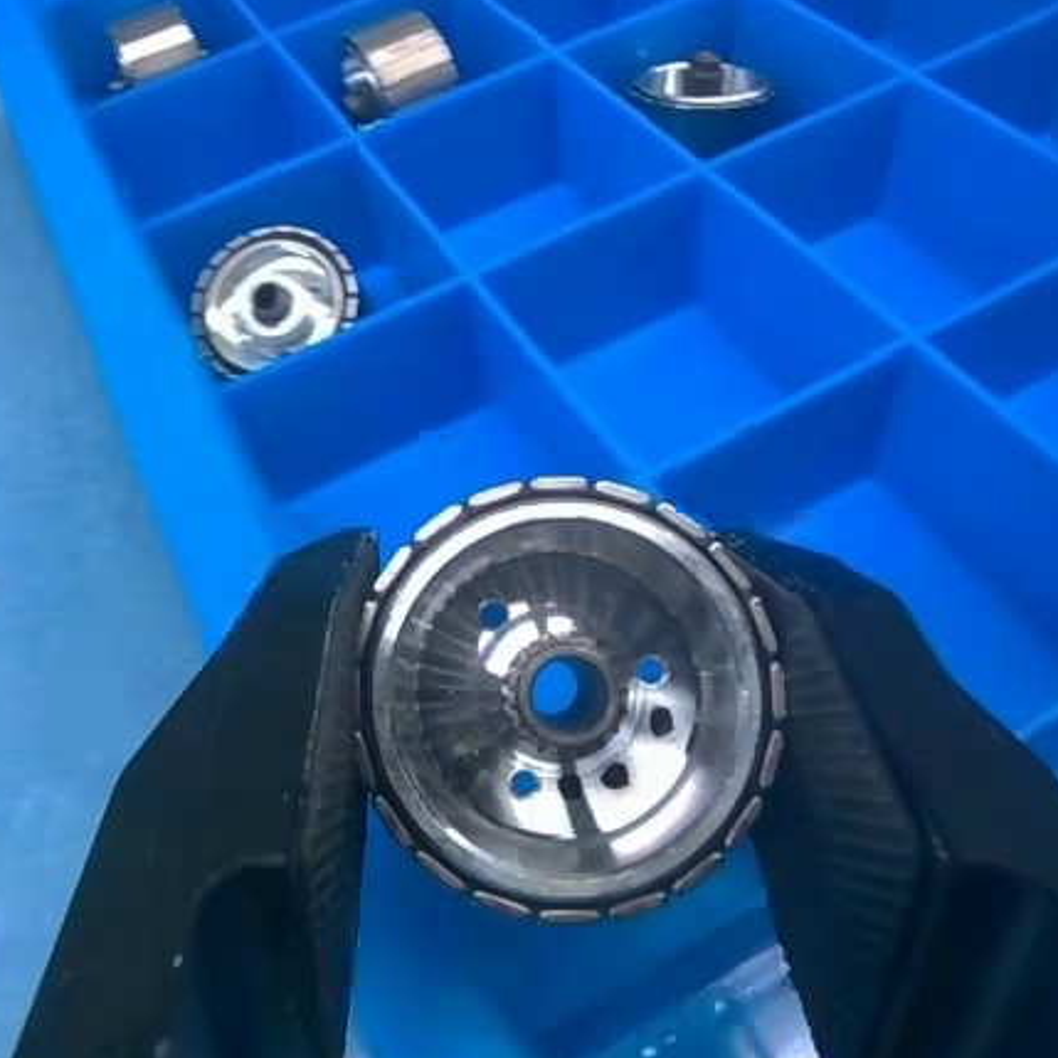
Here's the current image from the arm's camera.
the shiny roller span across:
0.034m.
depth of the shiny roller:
0.083m.
